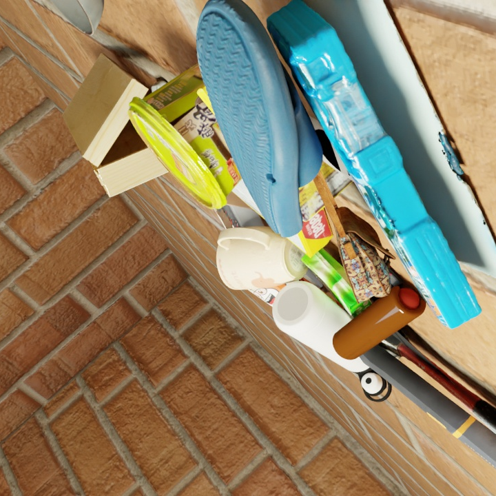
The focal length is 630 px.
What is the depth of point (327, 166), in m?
0.544
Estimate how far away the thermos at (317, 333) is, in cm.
84.4
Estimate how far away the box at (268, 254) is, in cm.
94.6
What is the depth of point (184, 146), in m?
0.627
